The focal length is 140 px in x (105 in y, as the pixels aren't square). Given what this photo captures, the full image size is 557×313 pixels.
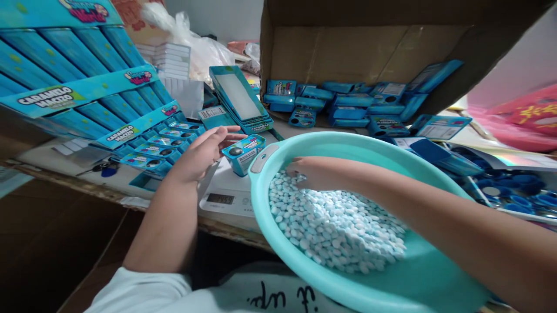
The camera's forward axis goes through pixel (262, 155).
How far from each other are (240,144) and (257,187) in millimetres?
103

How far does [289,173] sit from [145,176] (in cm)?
32.5

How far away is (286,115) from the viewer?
480 mm

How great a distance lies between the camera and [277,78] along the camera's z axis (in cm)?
51.5

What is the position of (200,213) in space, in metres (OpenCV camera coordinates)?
(-0.130, 0.160, 0.283)

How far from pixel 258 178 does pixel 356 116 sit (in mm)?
396

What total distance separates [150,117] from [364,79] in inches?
26.06

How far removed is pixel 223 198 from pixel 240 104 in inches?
14.22

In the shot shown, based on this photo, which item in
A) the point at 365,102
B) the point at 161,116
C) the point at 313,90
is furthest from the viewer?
the point at 313,90

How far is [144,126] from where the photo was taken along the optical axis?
0.313 meters

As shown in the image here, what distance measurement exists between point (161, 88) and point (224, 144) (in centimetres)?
24.2

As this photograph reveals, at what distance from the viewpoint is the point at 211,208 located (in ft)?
0.873

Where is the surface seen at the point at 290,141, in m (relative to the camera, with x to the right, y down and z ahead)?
(0.052, -0.037, 0.261)

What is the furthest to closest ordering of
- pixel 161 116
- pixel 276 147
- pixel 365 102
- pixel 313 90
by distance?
pixel 313 90, pixel 365 102, pixel 161 116, pixel 276 147

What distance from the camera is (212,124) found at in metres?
0.410

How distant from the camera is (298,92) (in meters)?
0.492

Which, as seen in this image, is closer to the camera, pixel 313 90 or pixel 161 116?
pixel 161 116

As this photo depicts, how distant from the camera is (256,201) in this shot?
189 mm

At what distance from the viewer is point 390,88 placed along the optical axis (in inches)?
15.78

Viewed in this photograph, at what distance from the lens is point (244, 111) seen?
426mm

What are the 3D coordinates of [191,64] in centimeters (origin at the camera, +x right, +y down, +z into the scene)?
(-27.2, -45.9, 51.4)

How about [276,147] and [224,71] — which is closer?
[276,147]
